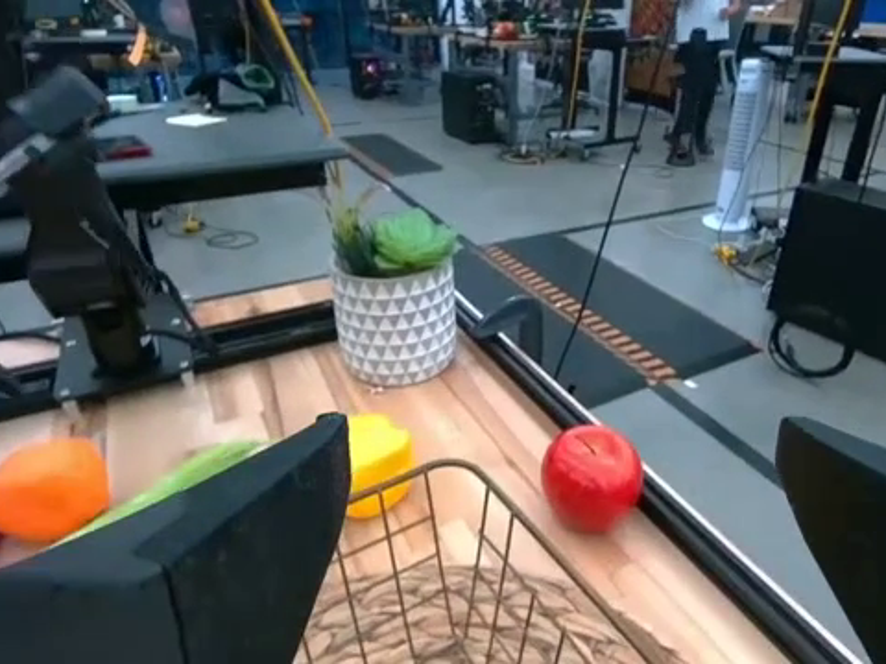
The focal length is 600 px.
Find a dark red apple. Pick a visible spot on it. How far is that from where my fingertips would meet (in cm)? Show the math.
Where the fingertips would meet: pixel (574, 437), depth ~ 10.9 cm
Dark red apple: pixel (593, 473), depth ~ 45.0 cm
Ahead = object depth - fingertip depth = 45.0 - 10.9 = 34.1 cm
Right of the fingertips ~ 4.7 cm
Down from the fingertips ~ 8.5 cm
Total distance = sqrt(ahead**2 + right**2 + down**2) = sqrt(34.1**2 + 4.7**2 + 8.5**2) = 35.5 cm
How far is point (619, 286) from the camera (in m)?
2.79
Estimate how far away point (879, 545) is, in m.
0.08
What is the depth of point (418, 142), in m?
5.11
